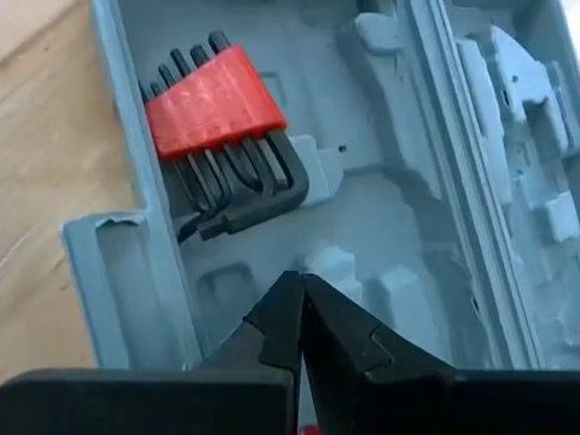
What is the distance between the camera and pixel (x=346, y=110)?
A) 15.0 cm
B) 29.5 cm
A)
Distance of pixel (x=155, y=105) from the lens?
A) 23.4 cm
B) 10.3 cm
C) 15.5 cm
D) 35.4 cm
B)
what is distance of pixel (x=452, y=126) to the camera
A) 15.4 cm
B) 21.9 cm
A)
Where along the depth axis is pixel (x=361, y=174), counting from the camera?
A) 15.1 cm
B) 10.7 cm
A)
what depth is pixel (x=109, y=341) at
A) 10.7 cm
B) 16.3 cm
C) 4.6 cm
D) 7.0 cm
D)
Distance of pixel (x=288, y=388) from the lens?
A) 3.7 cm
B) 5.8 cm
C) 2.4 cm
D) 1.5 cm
A)
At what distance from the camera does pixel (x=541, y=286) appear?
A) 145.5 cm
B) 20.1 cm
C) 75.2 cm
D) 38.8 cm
B)
